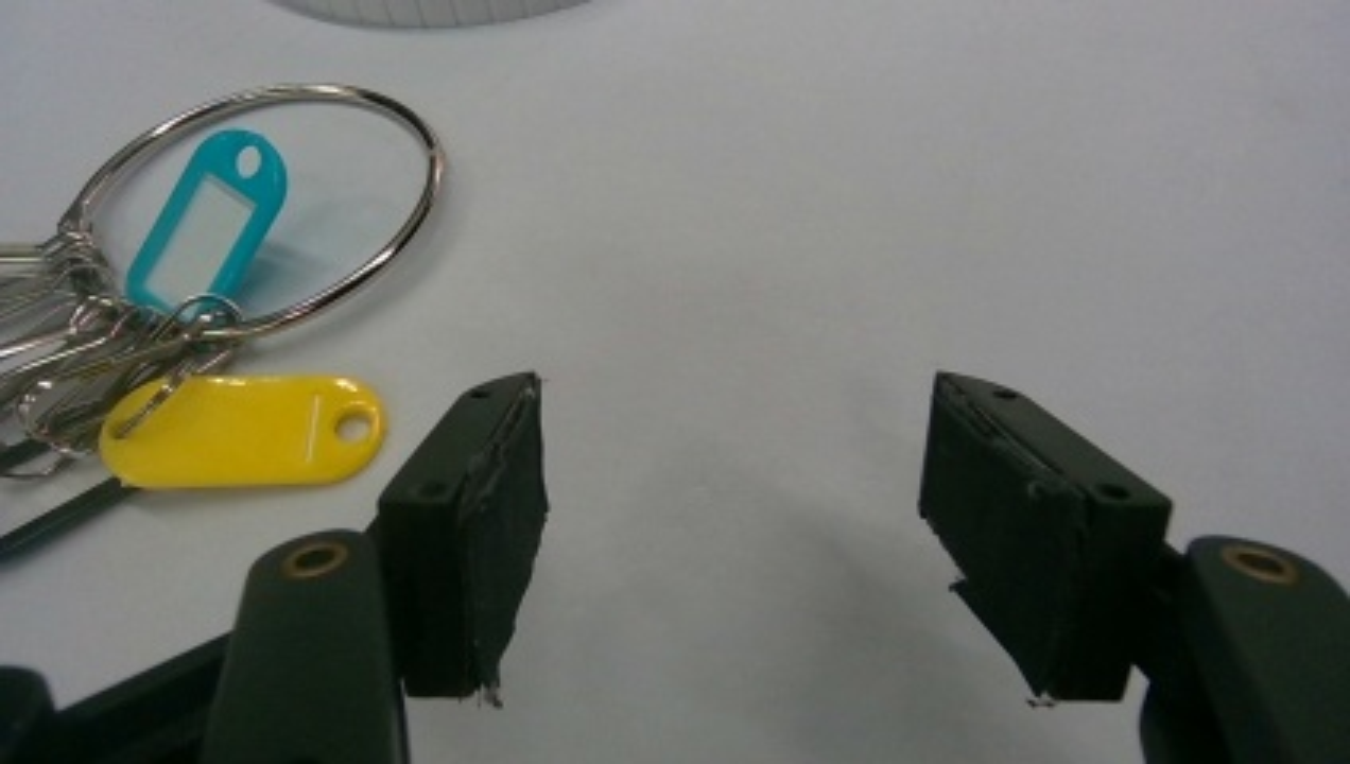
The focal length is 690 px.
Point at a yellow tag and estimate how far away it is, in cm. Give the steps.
Position in the image: (240, 431)
Edges: (100, 432), (383, 432)
Apparent size = 383 - 100 = 283 px
Actual size ~ 5.0 cm
Distance from the camera = focal length * actual size / apparent size = 690 * 5.0 / 283 = 12.2 cm
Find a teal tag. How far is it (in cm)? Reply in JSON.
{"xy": [208, 214], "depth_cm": 14.6}
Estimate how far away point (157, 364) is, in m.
0.134
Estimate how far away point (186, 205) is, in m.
0.146
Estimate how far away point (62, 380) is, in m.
0.127
